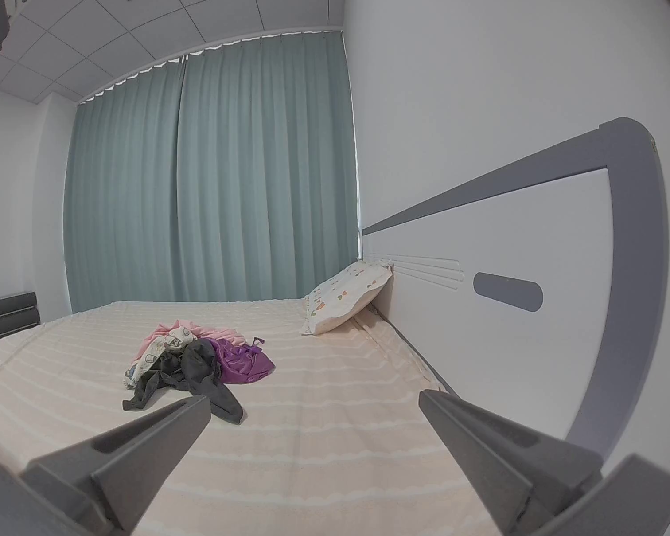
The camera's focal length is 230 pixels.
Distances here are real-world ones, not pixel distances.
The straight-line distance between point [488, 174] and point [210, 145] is 213 centimetres.
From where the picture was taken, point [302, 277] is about 189 centimetres away.
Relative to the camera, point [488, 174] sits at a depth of 35 centimetres.
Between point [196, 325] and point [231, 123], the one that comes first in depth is point [196, 325].
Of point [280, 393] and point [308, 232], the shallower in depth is point [280, 393].
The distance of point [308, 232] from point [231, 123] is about 121 centimetres.
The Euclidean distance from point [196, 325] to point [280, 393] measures 38 centimetres.
